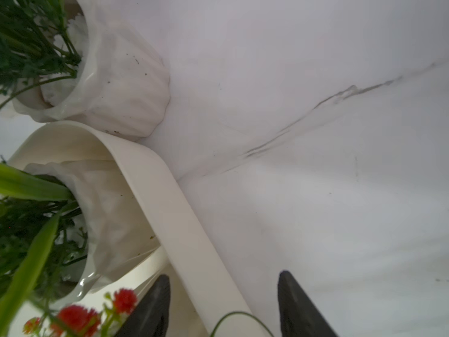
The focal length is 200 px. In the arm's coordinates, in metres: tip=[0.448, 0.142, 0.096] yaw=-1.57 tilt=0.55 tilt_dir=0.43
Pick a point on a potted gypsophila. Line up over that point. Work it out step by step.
Potted gypsophila: at (113, 78)
Going straight down, the gripper lands at: (245, 240)
Gap right in the picture ≈ -0.076 m
Gap up in the picture ≈ 0.109 m
Picture right, in the arm's axes = (cos(yaw), sin(yaw)) = (cos(-1.57), sin(-1.57)) = (0.001, -1.000)
Picture up, in the arm's axes = (-sin(yaw), cos(yaw)) = (1.000, 0.001)
Move = gap right × picture right + gap up × picture up = -0.076 × (0.001, -1.000) + 0.109 × (1.000, 0.001) = (0.109, 0.076) m
Goal = tip + move = (0.448, 0.142) + (0.109, 0.076) = (0.557, 0.218) m
Distance to move = √(0.109² + 0.076²) = 0.133 m
Lined up before moving (within 0.02 m)? 0.133 ≥ 0.02, so no
